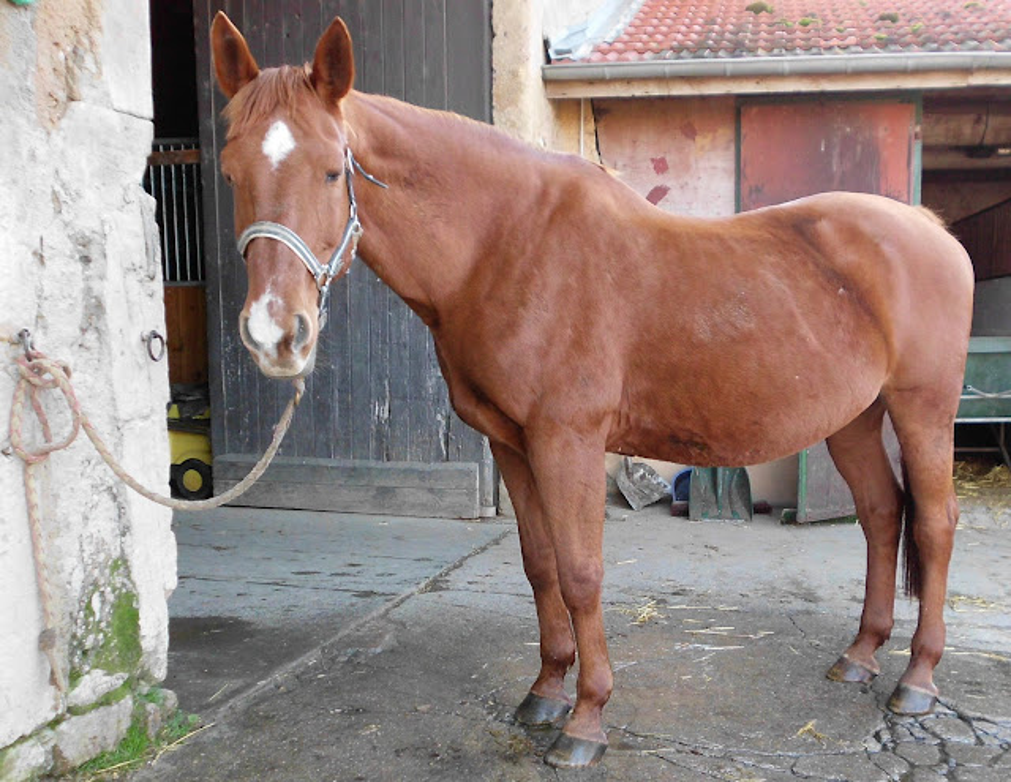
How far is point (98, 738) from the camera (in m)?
2.430
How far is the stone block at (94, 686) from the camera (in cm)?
245.7
